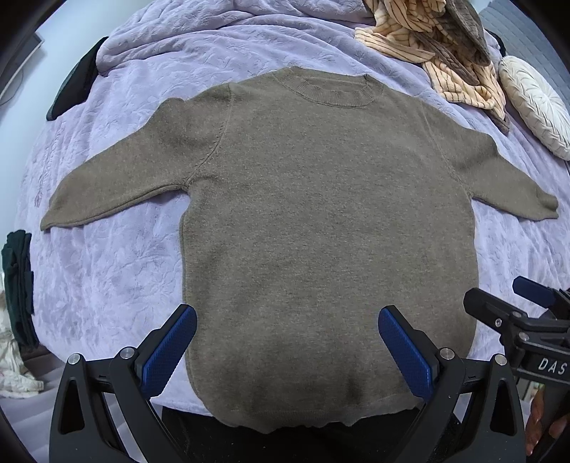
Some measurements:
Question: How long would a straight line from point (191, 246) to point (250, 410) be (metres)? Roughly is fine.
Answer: 0.21

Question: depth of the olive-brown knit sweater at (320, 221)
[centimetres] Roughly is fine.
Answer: 25

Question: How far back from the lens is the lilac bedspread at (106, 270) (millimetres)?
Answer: 232

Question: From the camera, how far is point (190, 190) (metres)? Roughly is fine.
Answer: 0.26

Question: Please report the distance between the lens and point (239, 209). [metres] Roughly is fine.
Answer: 0.25

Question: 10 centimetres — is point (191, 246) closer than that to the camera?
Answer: nope

